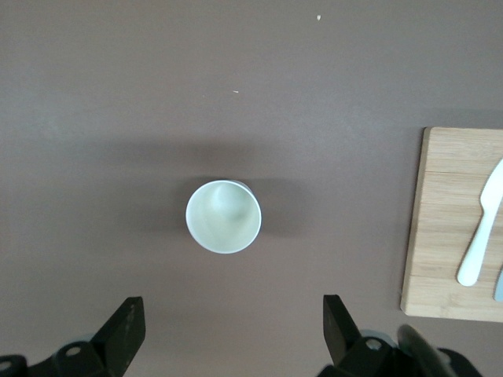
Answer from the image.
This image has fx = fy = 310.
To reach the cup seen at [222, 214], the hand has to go left.
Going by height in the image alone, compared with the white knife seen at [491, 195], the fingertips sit lower.
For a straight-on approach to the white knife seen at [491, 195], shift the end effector 0.293 m right and 0.030 m up.
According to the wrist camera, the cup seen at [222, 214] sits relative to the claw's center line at 0.003 m up.
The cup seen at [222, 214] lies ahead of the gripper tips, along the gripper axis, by 0.226 m.
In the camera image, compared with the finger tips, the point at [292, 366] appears lower.
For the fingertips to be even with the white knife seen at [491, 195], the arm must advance 0.192 m.
